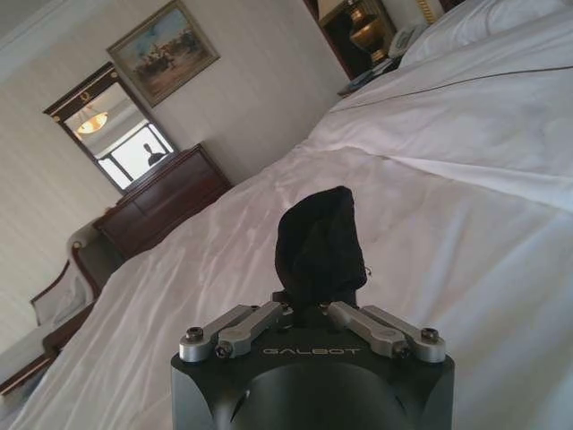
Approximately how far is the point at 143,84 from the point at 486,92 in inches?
128.19

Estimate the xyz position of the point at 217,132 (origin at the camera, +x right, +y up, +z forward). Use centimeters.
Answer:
(-63.8, 83.9, 343.2)

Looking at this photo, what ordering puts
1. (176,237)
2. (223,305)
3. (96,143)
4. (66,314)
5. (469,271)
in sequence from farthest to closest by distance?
(96,143)
(66,314)
(176,237)
(223,305)
(469,271)

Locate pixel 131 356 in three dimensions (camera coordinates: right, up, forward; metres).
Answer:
(-0.313, -0.288, 0.721)

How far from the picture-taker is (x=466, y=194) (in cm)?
47.0

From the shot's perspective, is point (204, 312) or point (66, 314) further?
point (66, 314)

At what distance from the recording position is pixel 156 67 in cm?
319.1

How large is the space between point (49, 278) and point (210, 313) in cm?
357.3

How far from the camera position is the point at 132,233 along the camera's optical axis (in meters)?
3.057

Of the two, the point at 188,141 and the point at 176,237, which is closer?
the point at 176,237

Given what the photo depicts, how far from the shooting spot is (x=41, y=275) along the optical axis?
11.305 ft

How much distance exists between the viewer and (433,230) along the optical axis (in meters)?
0.448

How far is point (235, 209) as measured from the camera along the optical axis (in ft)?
4.248

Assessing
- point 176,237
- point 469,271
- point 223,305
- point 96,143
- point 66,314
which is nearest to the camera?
point 469,271

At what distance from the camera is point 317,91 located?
11.410 ft

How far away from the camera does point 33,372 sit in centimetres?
296.5

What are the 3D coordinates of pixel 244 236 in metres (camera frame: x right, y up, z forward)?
(-0.098, -0.050, 0.918)

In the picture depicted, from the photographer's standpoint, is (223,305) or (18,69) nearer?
(223,305)

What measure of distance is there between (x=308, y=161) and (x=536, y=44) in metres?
0.757

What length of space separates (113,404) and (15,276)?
11.886 ft

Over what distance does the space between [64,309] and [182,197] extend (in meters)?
1.339

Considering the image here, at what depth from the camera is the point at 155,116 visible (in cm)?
329.6

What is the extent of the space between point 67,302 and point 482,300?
10.926 ft
